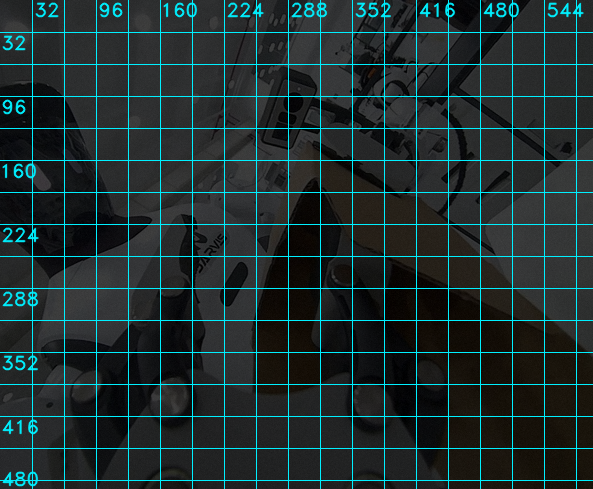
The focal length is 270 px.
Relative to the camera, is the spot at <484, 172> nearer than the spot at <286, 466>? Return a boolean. False
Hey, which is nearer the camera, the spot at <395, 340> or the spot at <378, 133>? The spot at <395, 340>
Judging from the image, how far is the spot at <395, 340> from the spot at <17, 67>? 454.7 cm
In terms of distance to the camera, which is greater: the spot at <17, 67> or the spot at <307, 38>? The spot at <307, 38>
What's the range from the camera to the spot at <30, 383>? 360.4 cm
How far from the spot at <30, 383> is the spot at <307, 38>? 826.2 cm
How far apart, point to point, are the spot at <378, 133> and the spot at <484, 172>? 97.7 cm
